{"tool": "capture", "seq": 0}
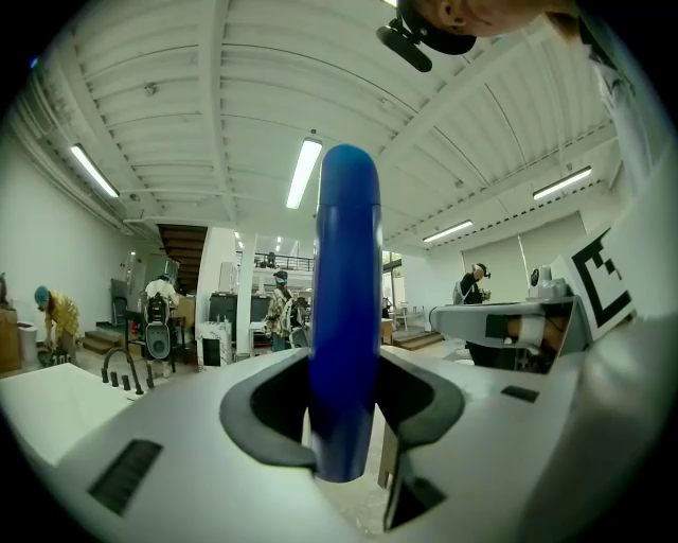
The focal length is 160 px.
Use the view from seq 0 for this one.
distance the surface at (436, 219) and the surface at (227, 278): 500 cm
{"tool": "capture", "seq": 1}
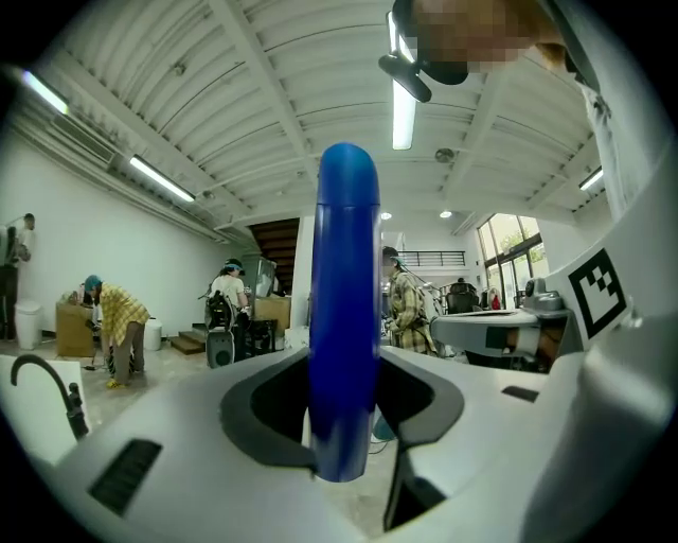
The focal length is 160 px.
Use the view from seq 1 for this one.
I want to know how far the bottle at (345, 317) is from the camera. 6 cm
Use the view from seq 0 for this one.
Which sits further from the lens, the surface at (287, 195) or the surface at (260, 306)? the surface at (260, 306)
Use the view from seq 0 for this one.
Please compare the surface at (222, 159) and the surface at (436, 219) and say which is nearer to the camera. the surface at (222, 159)
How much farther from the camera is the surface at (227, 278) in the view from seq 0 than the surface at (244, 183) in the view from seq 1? 146 cm
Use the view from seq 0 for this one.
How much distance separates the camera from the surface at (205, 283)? 263 cm
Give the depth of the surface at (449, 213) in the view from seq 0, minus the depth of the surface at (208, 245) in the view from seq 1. -67 cm
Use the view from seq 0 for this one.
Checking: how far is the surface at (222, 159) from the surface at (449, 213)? 372 cm
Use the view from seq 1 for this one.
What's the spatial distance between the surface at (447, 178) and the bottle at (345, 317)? 270 cm
